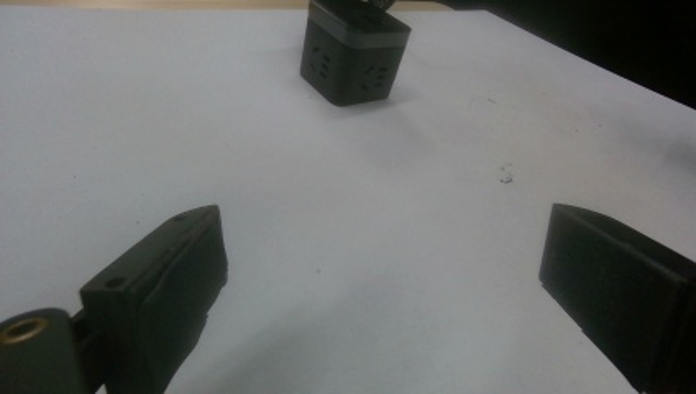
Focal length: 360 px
What depth would a depth sensor at the camera report for the cube near (353, 63)?
24.6 centimeters

Tell me the distance between the cube near (353, 63) and the spot at (366, 361).
19.0 centimeters

How far into the scene is the spot at (445, 309), counting from the camera?
16.3 centimeters

Identify the one closer to the camera: the spot at (366, 361) or the spot at (130, 327).
The spot at (130, 327)

Estimate the camera's range to the spot at (35, 40).
23.6 centimeters

